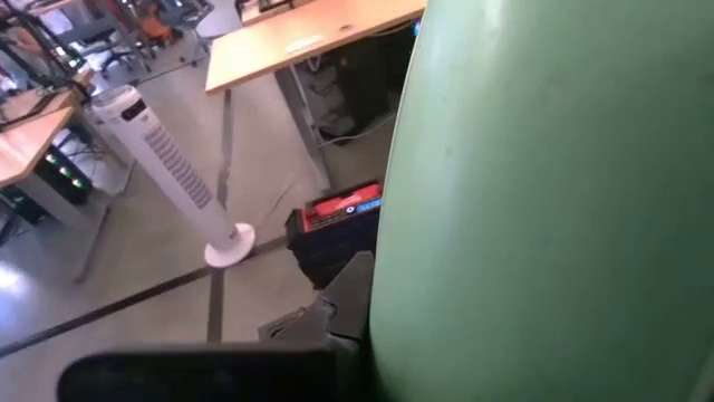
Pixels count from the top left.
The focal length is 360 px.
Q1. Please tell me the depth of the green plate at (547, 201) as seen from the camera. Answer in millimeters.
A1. Close to 51 millimeters.

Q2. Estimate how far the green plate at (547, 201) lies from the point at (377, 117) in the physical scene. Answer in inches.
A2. Close to 97.0 inches.

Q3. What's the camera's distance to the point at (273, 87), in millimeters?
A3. About 3291 millimeters from the camera.

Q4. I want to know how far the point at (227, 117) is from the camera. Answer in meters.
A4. The camera is 3.094 meters from the point at (227, 117).

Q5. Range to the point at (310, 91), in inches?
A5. Maybe 88.8 inches.

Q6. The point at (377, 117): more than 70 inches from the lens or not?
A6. Yes

